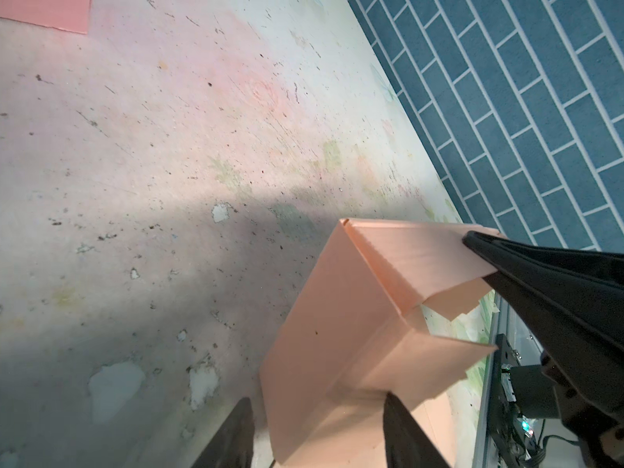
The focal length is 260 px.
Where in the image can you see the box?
(328, 332)

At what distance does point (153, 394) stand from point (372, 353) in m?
0.10

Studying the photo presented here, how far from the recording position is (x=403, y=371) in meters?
0.09

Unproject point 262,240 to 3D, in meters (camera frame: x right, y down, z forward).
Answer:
(-0.036, 0.006, 0.188)

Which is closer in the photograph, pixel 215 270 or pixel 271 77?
pixel 215 270

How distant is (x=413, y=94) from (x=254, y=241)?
62.1cm

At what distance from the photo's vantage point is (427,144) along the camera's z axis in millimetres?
649

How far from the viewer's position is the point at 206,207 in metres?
0.17

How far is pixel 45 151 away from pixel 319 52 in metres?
0.36

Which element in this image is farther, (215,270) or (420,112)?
(420,112)

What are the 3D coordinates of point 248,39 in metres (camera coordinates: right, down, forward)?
(-0.065, -0.182, 0.282)

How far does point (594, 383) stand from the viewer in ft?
0.32

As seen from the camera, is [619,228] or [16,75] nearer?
[16,75]

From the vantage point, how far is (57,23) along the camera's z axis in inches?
5.97

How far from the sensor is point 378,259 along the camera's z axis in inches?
3.52

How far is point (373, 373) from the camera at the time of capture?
8.3 centimetres

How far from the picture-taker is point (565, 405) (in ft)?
0.43

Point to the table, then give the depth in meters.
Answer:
[114, 162], 0.144 meters

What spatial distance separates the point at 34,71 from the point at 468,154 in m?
0.68
